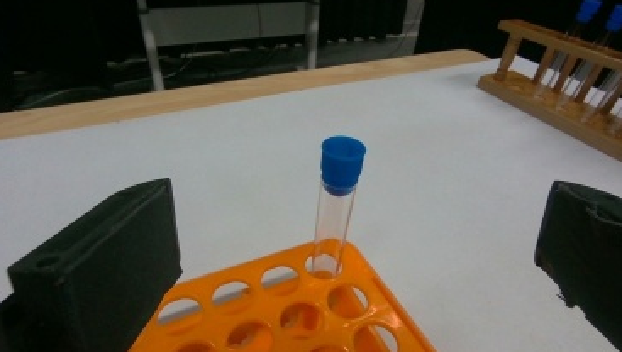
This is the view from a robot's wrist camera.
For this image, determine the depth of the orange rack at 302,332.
6.2 in
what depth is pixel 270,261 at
7.0 in
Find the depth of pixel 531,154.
14.2 in
